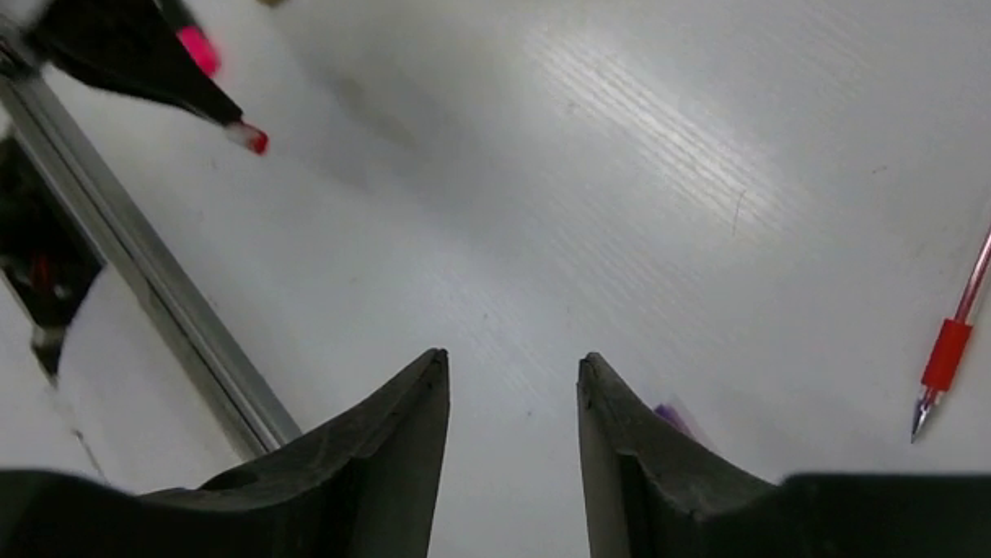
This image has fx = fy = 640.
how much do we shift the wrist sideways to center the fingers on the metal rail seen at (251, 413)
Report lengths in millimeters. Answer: The side-to-side move that centers the gripper on the metal rail seen at (251, 413) is 201 millimeters to the left.
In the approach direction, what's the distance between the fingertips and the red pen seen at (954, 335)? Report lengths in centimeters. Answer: Looking down the gripper's axis, the fingertips are behind the red pen seen at (954, 335) by 7.1 centimeters.
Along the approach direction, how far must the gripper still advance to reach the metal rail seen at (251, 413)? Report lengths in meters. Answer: Projected onto the approach axis, the distance from the fingertips to the metal rail seen at (251, 413) comes to 0.142 meters.
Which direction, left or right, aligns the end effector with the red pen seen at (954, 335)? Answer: Horizontally, the red pen seen at (954, 335) is offset from the gripper to the right.
